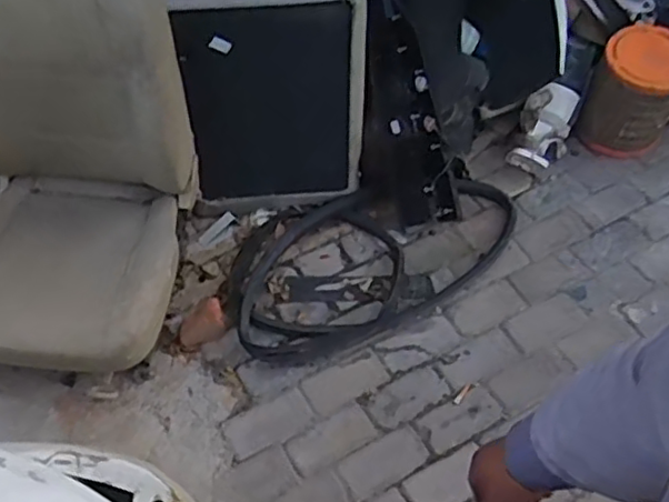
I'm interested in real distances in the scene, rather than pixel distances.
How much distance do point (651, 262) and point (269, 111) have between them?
1.035m

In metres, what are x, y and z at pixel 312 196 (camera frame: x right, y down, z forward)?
(-0.059, -0.147, 1.867)

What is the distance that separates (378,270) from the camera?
1.790 metres

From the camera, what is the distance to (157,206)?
1609mm

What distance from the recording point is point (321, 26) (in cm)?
161.1

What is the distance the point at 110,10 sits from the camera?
1289mm

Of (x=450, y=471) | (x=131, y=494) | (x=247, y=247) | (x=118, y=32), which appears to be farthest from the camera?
(x=247, y=247)

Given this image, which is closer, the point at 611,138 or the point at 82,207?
the point at 82,207

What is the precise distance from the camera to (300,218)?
186.4 centimetres

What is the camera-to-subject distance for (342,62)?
1678mm

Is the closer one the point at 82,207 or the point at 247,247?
the point at 82,207

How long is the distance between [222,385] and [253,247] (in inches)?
15.82

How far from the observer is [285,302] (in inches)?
68.34

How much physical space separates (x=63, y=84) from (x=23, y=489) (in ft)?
3.344

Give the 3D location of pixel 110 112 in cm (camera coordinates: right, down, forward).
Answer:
(-46.3, -28.6, 141.5)

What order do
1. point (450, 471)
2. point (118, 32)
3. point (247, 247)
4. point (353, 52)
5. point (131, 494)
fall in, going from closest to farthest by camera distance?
point (131, 494), point (118, 32), point (450, 471), point (353, 52), point (247, 247)

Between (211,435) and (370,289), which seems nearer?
(211,435)

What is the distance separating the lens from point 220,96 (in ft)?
5.566

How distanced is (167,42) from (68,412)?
838mm

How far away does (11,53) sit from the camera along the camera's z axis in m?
1.344

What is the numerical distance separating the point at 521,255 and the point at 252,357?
28.84 inches

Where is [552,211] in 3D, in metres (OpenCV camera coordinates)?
(0.574, -0.105, 1.908)

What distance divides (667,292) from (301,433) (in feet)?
3.136
